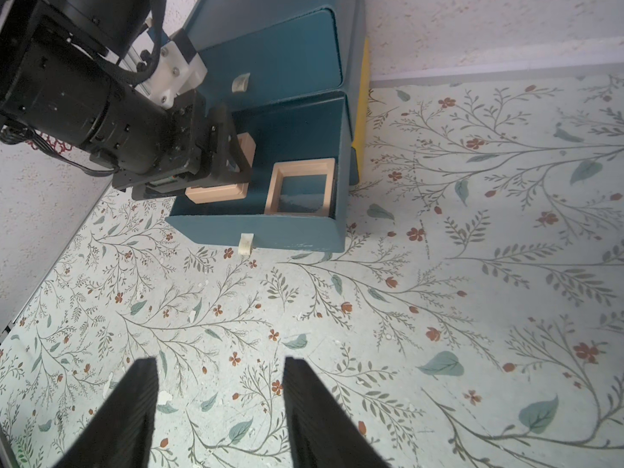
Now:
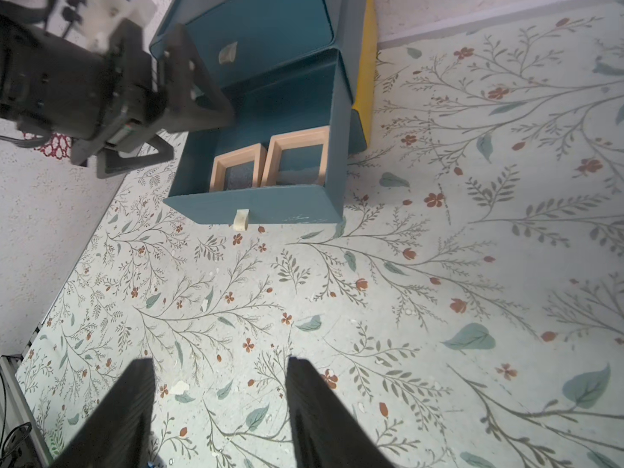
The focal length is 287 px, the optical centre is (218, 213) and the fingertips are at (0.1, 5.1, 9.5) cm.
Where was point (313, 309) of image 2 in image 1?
[299, 328]
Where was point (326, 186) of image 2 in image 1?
[335, 220]
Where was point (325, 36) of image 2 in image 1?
[334, 79]
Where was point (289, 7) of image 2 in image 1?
[304, 48]
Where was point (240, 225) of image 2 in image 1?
[245, 249]
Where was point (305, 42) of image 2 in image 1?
[314, 83]
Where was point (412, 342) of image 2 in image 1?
[390, 366]
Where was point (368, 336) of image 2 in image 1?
[350, 357]
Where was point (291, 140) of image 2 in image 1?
[293, 168]
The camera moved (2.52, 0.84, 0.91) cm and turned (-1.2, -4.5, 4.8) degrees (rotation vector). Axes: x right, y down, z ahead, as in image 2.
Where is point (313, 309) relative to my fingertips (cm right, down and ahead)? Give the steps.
Match in image 1: (299, 328)
Lens distortion: small
Without the rotation = (299, 328) rotated by (1.2, 4.5, -4.8) degrees = (333, 316)
Shift in x = 333 − 313 = 20 px
Pixels from centre = 333 − 218 = 115 px
Depth = (focal length × move right − pixels from centre × move ahead) / shift = (287 × 2.52 − 115 × 0.91) / 20 = (723.24 − 104.65) / 20 = 618.59 / 20 = 30.9 cm
Right of the camera ≈ 10.2 cm
Down from the camera ≈ 9.7 cm
From the fingertips = (right, down, depth) − fingertips = (10.2, 9.7, 30.9) − (0.1, 5.1, 9.5) = (10.1, 4.6, 21.4) cm
If I closed now, would that point be between the fingertips? no
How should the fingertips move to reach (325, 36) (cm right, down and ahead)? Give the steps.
Match in image 1: (334, 79)
Lens distortion: small
Without the rotation = (334, 79) rotated by (1.2, 4.5, -4.8) degrees = (350, 56)
Shift in x = 350 − 325 = 25 px
Pixels from centre = 350 − 218 = 132 px
Depth = (focal length × move right − pixels from centre × move ahead) / shift = (287 × 2.52 − 132 × 0.91) / 25 = (723.24 − 120.12) / 25 = 603.12 / 25 = 24.1 cm
Right of the camera ≈ 9.0 cm
Down from the camera ≈ -13.9 cm
From the fingertips = (right, down, depth) − fingertips = (9.0, -13.9, 24.1) − (0.1, 5.1, 9.5) = (8.9, -19.0, 14.6) cm
If I closed now, would that point be between the fingertips? no
